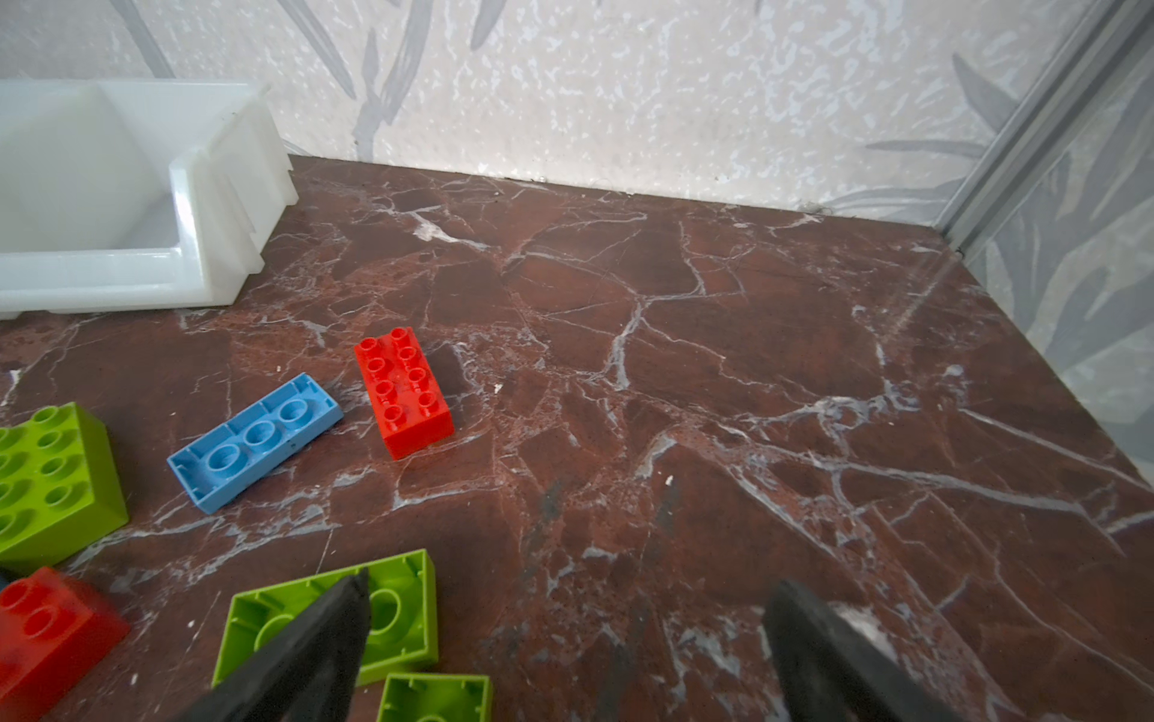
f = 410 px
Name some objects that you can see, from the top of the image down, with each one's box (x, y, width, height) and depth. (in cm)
1. white plastic bin: [0, 80, 298, 238], 29.6 cm
2. red toy brick: [355, 327, 99, 133], 19.4 cm
3. blue toy brick: [168, 374, 175, 139], 17.6 cm
4. green toy brick: [212, 549, 226, 138], 13.8 cm

